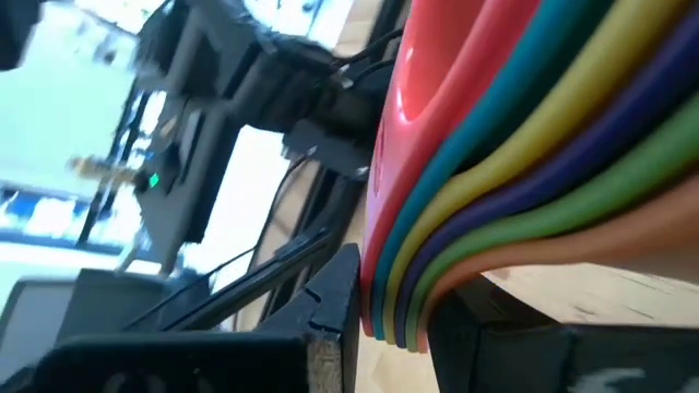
Query: Is the point at x=62, y=152 or is the stacked cups near x=513, y=164 the farther one from the camera?
Result: point at x=62, y=152
Query: Which of the point at x=36, y=332 and the point at x=33, y=161 is the camera farther from?
Result: point at x=33, y=161
Query: I'd like the distance from the camera to the point at x=192, y=37. Give it in meters. Digits only.
Result: 0.627
